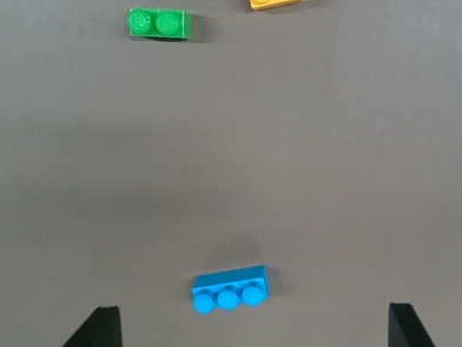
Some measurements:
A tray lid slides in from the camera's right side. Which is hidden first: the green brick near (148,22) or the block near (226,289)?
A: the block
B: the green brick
A: the block

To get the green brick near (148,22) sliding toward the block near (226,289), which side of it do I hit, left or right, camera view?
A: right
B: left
B: left

